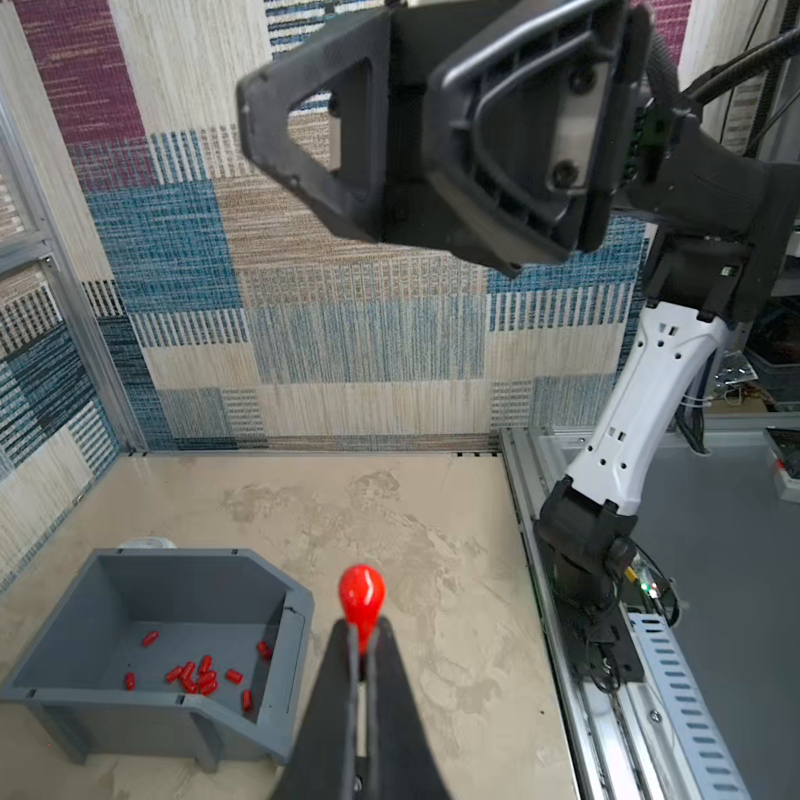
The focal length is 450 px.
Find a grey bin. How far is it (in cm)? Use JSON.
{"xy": [220, 601], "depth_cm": 52.9}
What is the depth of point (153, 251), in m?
0.71
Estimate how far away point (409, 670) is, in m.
0.48
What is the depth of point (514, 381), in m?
0.74
